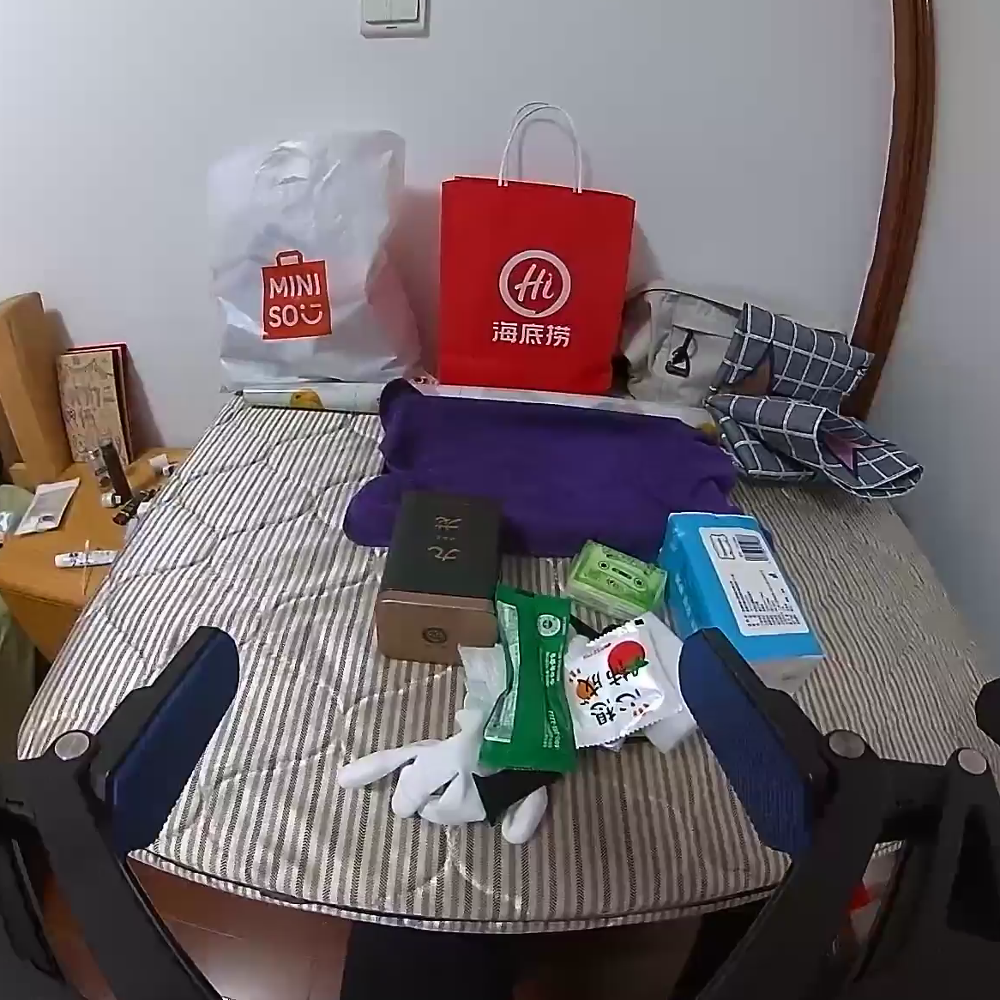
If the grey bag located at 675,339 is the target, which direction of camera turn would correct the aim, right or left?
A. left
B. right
B. right
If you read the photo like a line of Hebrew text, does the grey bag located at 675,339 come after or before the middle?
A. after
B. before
B. before
